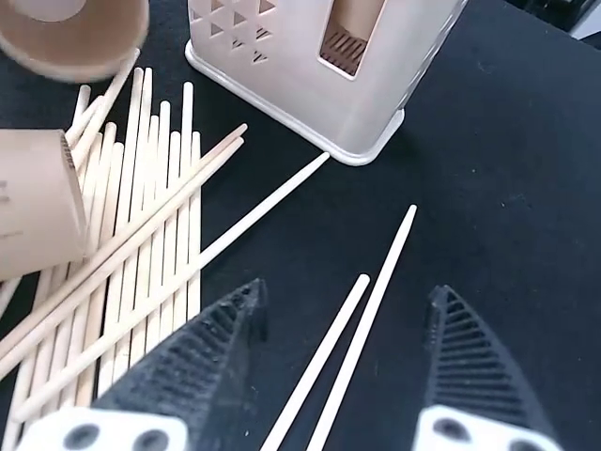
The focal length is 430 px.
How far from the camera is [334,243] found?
0.219 m

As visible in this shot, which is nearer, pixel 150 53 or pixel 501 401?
pixel 501 401

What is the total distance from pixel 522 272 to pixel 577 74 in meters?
0.177

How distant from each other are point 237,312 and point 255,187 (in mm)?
121

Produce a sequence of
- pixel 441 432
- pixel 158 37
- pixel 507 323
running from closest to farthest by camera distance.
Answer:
1. pixel 441 432
2. pixel 507 323
3. pixel 158 37

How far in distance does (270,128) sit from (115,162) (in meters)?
0.085

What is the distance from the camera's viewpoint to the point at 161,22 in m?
0.268

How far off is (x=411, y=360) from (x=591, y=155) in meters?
0.189

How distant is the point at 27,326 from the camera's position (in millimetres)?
179

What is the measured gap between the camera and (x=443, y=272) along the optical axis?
0.221m

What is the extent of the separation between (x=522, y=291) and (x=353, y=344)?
96 millimetres

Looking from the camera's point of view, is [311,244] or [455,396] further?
[311,244]

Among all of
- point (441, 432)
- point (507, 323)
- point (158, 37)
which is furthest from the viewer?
point (158, 37)

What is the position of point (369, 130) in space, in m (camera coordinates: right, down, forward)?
(0.039, -0.047, 0.223)

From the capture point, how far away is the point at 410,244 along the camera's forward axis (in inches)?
8.86

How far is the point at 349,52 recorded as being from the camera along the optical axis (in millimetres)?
197

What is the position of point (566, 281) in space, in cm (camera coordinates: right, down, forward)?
(14.5, 3.3, 22.9)

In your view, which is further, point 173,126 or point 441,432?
point 173,126

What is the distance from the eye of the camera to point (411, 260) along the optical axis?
221 millimetres

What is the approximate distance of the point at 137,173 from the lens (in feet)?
0.721

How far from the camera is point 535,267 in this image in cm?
23.0

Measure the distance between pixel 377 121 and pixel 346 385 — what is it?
128 millimetres

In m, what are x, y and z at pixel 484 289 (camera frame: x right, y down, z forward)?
(0.097, 0.036, 0.220)
